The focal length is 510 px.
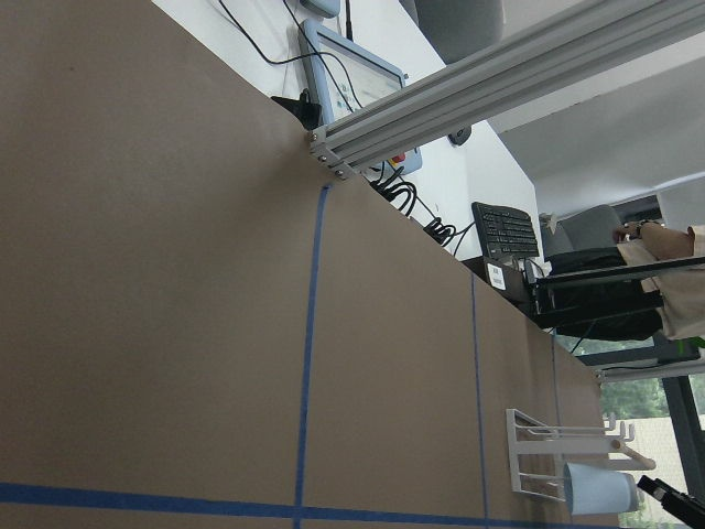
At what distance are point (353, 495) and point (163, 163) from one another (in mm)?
342

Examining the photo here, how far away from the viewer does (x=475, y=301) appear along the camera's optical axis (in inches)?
31.11

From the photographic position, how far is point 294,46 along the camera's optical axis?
0.785 m

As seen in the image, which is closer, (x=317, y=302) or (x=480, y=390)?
(x=317, y=302)

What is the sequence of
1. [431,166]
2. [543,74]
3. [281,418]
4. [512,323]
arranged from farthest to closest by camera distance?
[431,166], [512,323], [543,74], [281,418]

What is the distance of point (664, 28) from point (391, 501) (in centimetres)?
50.3

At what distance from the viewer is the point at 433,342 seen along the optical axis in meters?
0.664

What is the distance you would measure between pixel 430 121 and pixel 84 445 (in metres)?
0.426

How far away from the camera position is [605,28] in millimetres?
443

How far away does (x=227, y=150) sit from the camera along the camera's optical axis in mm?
477

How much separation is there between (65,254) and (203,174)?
143mm

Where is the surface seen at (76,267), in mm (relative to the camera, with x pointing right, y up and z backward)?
(-185, 0, -343)

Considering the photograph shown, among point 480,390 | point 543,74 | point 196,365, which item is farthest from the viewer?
point 480,390

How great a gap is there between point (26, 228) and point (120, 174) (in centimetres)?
8.3

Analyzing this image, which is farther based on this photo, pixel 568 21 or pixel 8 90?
pixel 568 21

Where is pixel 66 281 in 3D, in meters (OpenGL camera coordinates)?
(-0.188, -0.009, -0.336)

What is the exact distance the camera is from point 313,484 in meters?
0.448

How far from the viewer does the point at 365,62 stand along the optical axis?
88.8cm

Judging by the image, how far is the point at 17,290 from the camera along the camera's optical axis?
1.025ft

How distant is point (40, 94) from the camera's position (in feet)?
1.167

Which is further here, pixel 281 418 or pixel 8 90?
pixel 281 418

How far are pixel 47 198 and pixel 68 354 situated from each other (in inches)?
4.12

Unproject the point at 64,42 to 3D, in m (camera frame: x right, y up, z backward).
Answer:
(-0.215, 0.168, -0.380)
